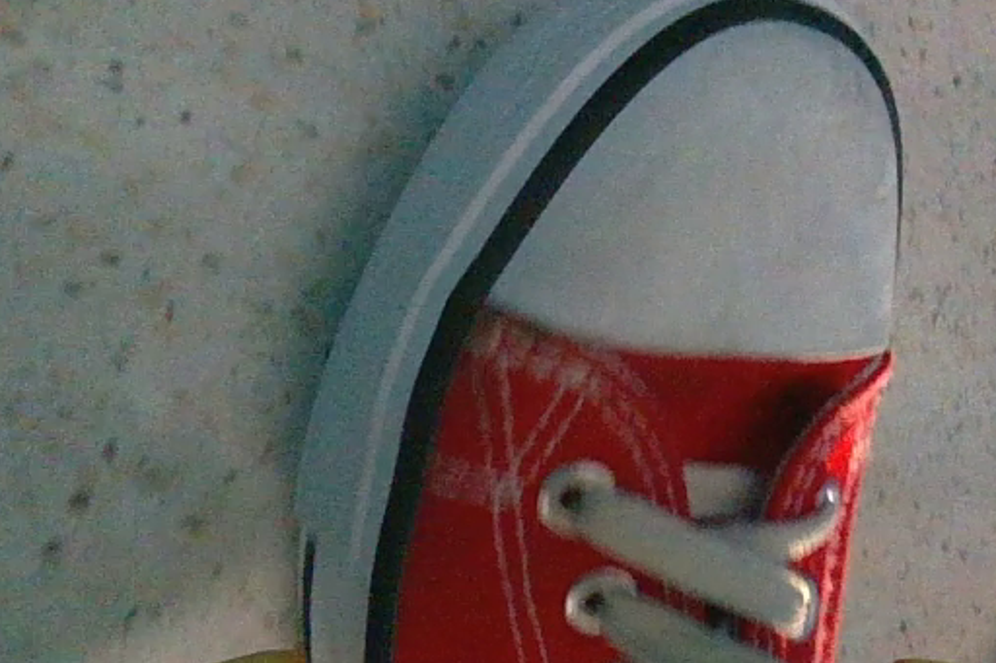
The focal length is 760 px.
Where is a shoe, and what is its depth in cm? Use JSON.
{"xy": [582, 459], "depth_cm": 9.5}
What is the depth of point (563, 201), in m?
0.090
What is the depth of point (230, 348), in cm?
10.2
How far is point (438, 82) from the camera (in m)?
0.112
